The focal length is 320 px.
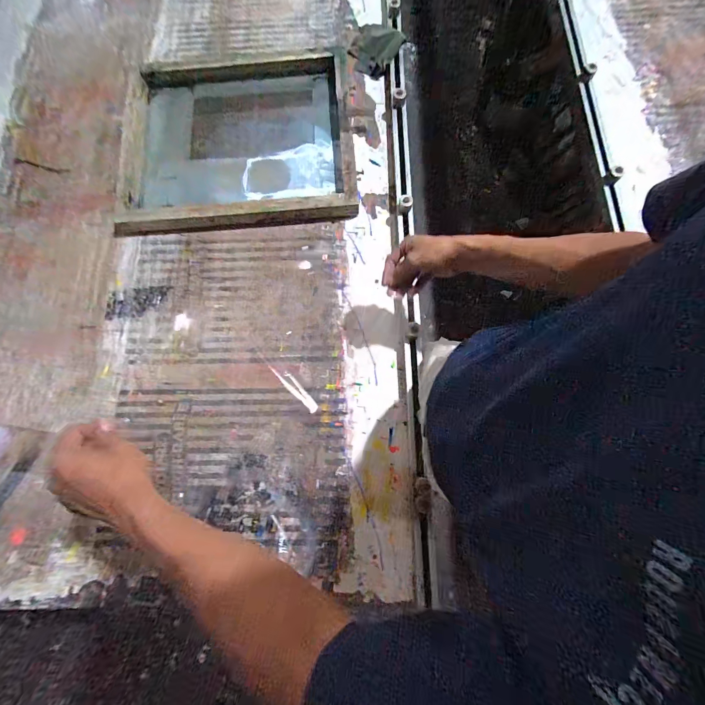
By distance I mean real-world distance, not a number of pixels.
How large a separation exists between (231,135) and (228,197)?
0.587ft

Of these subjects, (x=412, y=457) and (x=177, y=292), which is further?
(x=177, y=292)

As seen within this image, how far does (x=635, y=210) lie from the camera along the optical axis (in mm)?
778

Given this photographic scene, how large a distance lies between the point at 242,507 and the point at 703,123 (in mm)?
1351

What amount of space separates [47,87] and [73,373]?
31.09 inches

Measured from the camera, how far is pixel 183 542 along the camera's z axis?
30.5 cm

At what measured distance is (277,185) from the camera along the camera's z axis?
0.763 m

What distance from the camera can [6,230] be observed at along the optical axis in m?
0.756

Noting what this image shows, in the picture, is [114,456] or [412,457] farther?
[412,457]

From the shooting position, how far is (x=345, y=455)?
641mm

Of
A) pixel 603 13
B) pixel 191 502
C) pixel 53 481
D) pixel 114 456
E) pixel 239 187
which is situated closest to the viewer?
pixel 53 481

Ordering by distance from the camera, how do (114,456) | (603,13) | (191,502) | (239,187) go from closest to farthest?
1. (114,456)
2. (191,502)
3. (239,187)
4. (603,13)

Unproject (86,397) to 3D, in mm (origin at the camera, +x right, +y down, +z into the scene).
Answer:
(-563, 96, 677)

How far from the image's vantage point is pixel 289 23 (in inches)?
33.77

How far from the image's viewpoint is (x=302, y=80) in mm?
801

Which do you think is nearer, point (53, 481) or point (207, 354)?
point (53, 481)

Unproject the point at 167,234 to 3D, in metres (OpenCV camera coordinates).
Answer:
(-0.434, -0.277, 0.750)

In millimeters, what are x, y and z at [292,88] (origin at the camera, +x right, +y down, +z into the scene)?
(-153, -669, 810)

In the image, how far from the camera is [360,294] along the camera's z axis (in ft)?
2.361

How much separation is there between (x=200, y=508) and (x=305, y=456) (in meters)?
0.226

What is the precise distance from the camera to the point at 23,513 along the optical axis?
2.050 feet

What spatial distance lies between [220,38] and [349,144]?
0.562 meters

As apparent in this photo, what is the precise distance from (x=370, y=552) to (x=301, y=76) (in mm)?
1099
